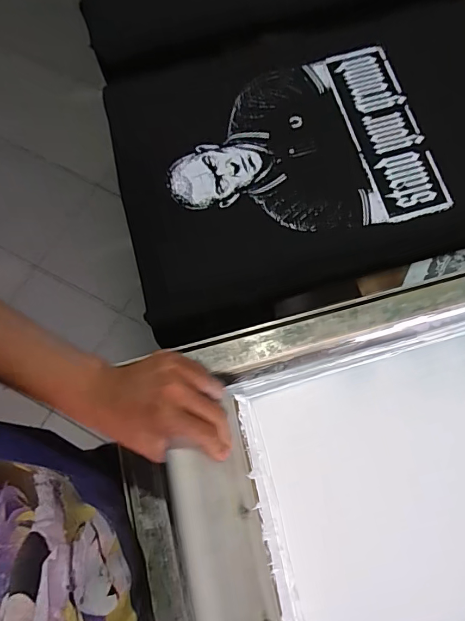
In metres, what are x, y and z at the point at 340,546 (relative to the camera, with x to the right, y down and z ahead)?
(0.120, 0.258, 0.421)

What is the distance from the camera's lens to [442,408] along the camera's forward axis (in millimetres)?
445

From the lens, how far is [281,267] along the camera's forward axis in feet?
1.854

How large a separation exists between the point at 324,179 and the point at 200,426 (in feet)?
1.264

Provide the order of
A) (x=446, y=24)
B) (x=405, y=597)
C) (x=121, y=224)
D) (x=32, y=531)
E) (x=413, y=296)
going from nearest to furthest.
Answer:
1. (x=32, y=531)
2. (x=405, y=597)
3. (x=413, y=296)
4. (x=446, y=24)
5. (x=121, y=224)

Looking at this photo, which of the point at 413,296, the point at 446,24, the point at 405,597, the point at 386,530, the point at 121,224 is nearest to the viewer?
the point at 405,597

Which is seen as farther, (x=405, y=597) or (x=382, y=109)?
(x=382, y=109)

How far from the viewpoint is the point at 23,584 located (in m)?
0.257

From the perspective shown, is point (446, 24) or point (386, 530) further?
point (446, 24)

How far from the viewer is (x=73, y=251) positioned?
1.818m

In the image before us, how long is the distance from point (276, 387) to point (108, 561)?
0.239 meters

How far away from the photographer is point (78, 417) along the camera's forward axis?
385 mm

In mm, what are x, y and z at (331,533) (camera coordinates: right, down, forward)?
(111, 248, 431)

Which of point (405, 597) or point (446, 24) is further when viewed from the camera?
point (446, 24)

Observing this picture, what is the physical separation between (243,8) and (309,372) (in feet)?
2.133

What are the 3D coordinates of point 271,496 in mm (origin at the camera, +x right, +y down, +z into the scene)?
(46, 205, 444)

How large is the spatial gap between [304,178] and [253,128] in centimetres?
11.2

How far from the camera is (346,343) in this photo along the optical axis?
1.629 ft

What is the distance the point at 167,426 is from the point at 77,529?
0.327ft

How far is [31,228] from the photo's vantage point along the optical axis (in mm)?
1899

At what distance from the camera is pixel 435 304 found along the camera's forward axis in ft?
1.540

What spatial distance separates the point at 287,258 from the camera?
0.566 meters

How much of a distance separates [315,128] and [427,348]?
357mm
